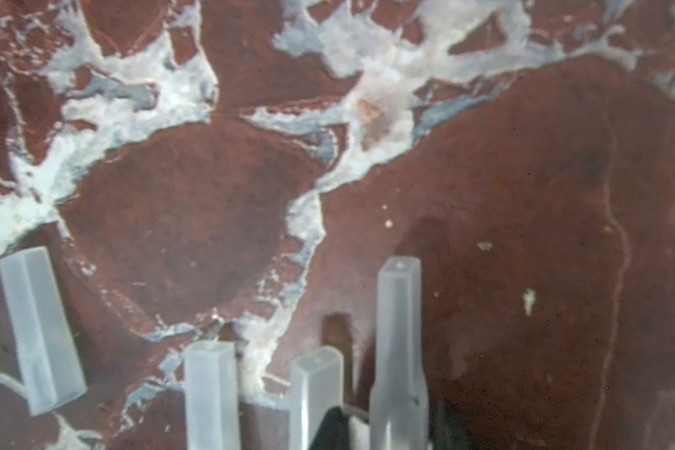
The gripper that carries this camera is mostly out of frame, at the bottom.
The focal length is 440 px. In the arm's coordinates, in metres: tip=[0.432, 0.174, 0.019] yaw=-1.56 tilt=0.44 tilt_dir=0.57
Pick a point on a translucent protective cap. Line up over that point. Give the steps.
Translucent protective cap: at (399, 337)
Spot straight below the gripper: (390, 429)
Gap right in the image ≈ 0.003 m
Gap up in the image ≈ 0.022 m
Image right, in the arm's axes = (cos(yaw), sin(yaw)) = (cos(-1.56), sin(-1.56)) = (0.011, -1.000)
Image up, in the arm's axes = (-sin(yaw), cos(yaw)) = (1.000, 0.011)
Move = gap right * image right + gap up * image up = 0.003 * (0.011, -1.000) + 0.022 * (1.000, 0.011) = (0.022, -0.003) m
Goal = tip + move = (0.432, 0.174) + (0.022, -0.003) = (0.454, 0.171) m
Distance to move = sqrt(0.022^2 + (-0.003)^2) = 0.022 m
Lined up before moving (within 0.02 m)? 0.022 >= 0.02, so no
